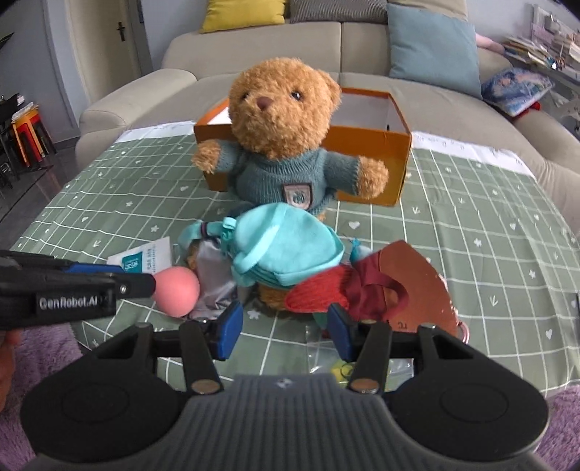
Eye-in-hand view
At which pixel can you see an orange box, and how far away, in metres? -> 382,146, 0.31 m
